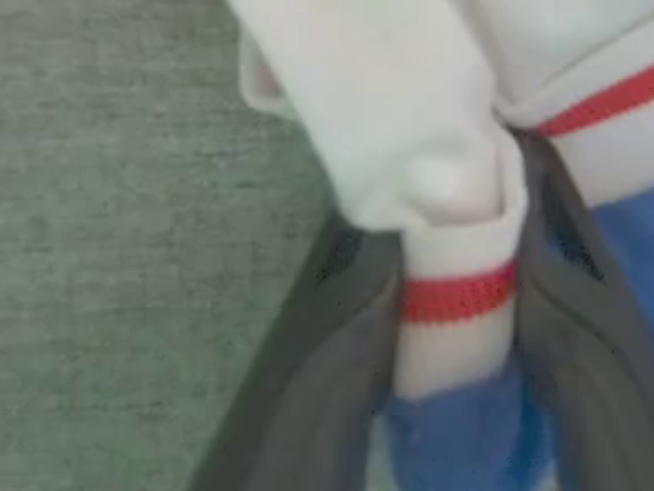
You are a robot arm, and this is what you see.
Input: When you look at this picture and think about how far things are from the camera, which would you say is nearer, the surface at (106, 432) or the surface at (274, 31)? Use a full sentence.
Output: For the surface at (106, 432) versus the surface at (274, 31), closer to the camera is the surface at (274, 31).
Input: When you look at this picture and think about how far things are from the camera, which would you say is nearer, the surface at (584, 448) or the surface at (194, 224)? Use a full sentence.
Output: For the surface at (584, 448) versus the surface at (194, 224), closer to the camera is the surface at (584, 448).
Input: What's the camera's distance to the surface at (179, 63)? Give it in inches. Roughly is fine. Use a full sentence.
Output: The distance from the camera to the surface at (179, 63) is 4 inches.
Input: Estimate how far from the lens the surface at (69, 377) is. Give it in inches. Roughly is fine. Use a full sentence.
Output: In this image, the depth of the surface at (69, 377) is roughly 4 inches.
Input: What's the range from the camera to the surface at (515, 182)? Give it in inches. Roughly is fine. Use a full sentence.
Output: The surface at (515, 182) is at a depth of 3 inches.
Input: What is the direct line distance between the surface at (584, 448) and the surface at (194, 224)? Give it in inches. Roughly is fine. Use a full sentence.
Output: The distance of the surface at (584, 448) from the surface at (194, 224) is about 2 inches.
